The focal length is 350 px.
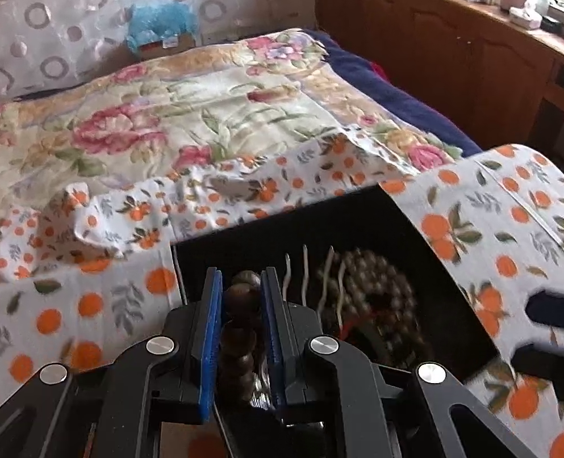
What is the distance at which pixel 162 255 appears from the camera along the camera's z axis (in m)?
0.238

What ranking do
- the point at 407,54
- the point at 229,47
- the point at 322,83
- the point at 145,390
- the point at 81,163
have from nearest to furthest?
1. the point at 145,390
2. the point at 81,163
3. the point at 322,83
4. the point at 229,47
5. the point at 407,54

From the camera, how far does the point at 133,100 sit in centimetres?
96.7

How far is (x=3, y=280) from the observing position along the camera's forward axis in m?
0.445

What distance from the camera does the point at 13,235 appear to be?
506 millimetres

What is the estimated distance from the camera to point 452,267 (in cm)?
23.6

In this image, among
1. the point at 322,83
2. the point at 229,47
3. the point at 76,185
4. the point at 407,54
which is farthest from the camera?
the point at 407,54

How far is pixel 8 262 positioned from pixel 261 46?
44.05 inches

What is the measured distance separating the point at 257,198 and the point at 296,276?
46.0cm

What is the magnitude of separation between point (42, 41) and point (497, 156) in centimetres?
197.9

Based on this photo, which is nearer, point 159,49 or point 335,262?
point 335,262

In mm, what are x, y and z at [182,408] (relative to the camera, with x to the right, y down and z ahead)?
(-21, 41, 68)

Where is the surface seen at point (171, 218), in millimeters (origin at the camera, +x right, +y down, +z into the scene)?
(-204, -18, 624)

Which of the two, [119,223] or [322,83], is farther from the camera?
[322,83]

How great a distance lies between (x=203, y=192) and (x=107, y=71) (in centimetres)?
148.0

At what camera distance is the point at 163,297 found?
0.218m

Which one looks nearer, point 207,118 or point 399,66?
point 207,118

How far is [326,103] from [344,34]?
118.3 cm

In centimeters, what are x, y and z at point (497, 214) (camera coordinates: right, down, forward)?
(19.2, -0.7, 26.8)

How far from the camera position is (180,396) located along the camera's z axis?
0.069 m

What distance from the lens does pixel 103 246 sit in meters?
0.533

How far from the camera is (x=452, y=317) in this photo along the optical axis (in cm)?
16.5

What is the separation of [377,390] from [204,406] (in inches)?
1.53
